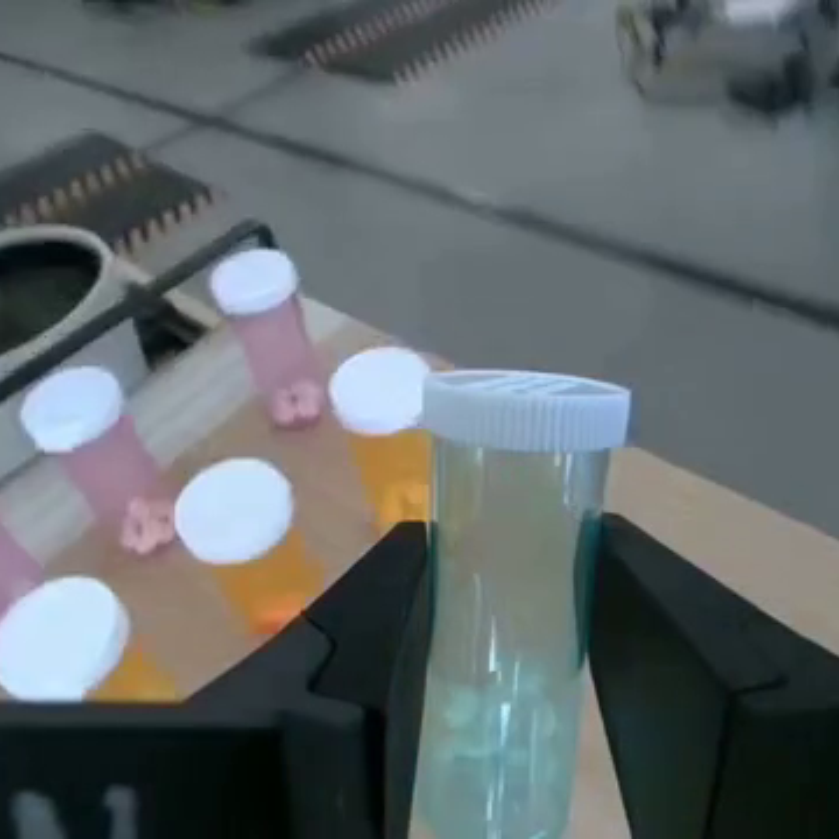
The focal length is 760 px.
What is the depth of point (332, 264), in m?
2.115
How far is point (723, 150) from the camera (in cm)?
230.2
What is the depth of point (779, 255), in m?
1.908
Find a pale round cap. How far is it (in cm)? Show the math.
Pixel: (234, 509)
Edges: (175, 511), (292, 511)
Span in the image = 292 - 175 = 117 px
Real span ~ 2.7 cm
Depth = focal length * real span / span in the image = 760 * 2.7 / 117 = 17.5 cm
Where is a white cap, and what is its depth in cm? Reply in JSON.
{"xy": [61, 630], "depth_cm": 15.5}
